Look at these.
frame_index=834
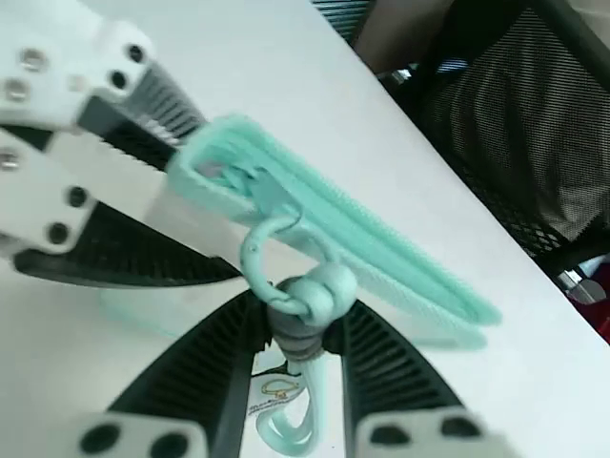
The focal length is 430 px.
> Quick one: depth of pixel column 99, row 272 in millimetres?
about 130 millimeters
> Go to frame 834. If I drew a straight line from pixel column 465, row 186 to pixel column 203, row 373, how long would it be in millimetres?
about 474 millimeters
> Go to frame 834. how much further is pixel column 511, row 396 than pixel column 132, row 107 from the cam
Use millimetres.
about 263 millimeters
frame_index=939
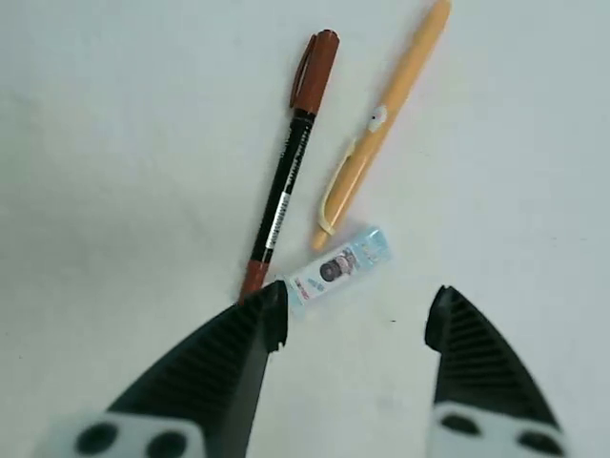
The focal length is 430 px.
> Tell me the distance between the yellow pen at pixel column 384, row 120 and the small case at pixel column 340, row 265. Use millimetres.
about 78 millimeters
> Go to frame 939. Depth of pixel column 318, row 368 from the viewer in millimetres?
about 230 millimeters
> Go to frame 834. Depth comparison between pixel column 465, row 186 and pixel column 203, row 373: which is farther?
pixel column 465, row 186
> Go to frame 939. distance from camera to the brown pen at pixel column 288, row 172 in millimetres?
about 214 millimeters
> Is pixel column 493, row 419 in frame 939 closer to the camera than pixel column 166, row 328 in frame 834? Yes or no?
yes
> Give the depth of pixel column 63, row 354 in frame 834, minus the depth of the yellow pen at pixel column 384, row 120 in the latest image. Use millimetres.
38 millimeters
